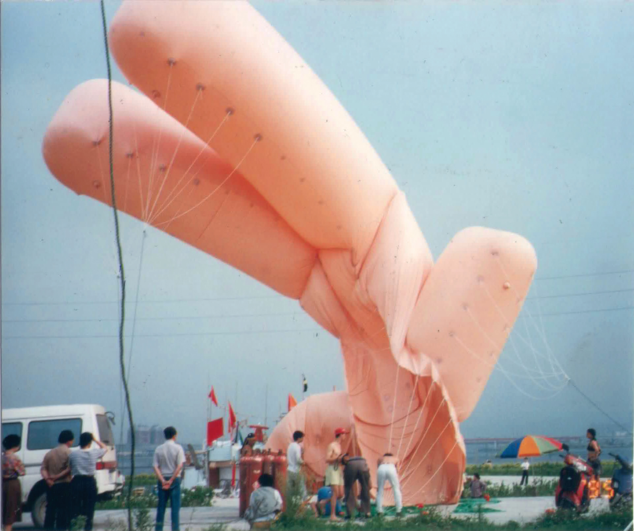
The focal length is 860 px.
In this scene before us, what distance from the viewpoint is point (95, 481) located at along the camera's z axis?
8.87 meters

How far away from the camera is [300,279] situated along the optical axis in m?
12.6

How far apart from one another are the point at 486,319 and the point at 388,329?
4.48 feet

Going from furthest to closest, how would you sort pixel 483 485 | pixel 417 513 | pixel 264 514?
pixel 483 485
pixel 417 513
pixel 264 514

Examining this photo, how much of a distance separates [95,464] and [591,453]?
19.1ft

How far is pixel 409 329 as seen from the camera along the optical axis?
460 inches

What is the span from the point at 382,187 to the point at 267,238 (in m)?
1.77

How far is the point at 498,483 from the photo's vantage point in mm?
17062

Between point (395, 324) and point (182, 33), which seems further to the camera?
point (395, 324)

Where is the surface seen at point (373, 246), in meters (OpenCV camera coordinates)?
(0.78, -0.27, 11.87)

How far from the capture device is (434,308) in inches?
458

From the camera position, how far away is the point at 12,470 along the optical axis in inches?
348

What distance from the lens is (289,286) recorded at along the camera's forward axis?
12.7 meters

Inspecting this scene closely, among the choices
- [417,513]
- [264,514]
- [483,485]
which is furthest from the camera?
[483,485]

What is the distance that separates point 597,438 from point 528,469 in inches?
363

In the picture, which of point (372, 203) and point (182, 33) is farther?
point (372, 203)

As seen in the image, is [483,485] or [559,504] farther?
[483,485]

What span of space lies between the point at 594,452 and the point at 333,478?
10.4ft

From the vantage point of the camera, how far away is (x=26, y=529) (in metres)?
9.77

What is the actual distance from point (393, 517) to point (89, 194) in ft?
19.0

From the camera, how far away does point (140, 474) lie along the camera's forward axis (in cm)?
2003

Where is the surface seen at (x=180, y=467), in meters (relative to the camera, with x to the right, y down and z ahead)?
(-1.43, 2.10, 9.00)

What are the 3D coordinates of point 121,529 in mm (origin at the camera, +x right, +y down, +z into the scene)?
(-1911, 2584, 8453)
